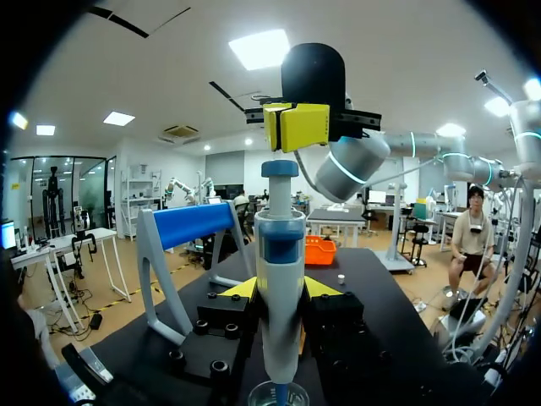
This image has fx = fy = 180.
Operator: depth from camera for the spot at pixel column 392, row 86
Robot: 1.71 meters
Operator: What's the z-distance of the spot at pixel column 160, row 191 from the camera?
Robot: 4.17 meters
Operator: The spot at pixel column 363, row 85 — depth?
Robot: 1.89 meters
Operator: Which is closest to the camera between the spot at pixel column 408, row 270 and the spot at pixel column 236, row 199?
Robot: The spot at pixel column 408, row 270
